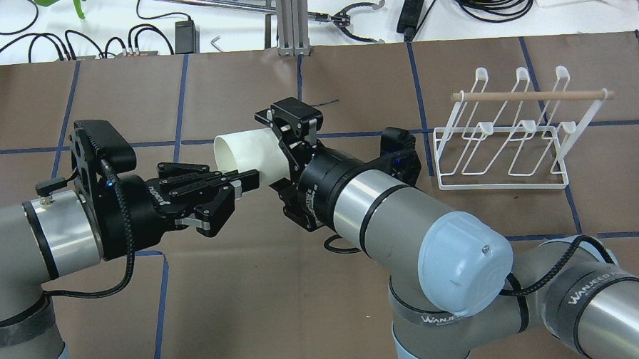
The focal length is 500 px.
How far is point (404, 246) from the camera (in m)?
0.411
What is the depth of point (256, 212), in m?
0.916
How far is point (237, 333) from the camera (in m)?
0.826
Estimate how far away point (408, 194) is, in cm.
43.4
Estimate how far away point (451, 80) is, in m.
1.024
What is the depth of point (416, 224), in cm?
40.7
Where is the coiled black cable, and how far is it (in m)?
(489, 10), 1.206 m
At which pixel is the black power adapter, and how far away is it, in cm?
(185, 33), 121.6 cm
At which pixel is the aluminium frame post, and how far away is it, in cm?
(292, 37), 102.7 cm
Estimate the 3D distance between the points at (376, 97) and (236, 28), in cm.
43.8
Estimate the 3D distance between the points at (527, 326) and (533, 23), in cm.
98.5
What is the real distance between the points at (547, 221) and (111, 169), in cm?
76.1
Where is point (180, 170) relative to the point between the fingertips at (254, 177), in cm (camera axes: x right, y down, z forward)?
-8.0, -0.5, -1.5
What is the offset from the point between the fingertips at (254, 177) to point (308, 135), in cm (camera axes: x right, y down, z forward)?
5.9, -3.6, -4.5
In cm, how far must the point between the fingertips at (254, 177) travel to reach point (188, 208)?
10.2
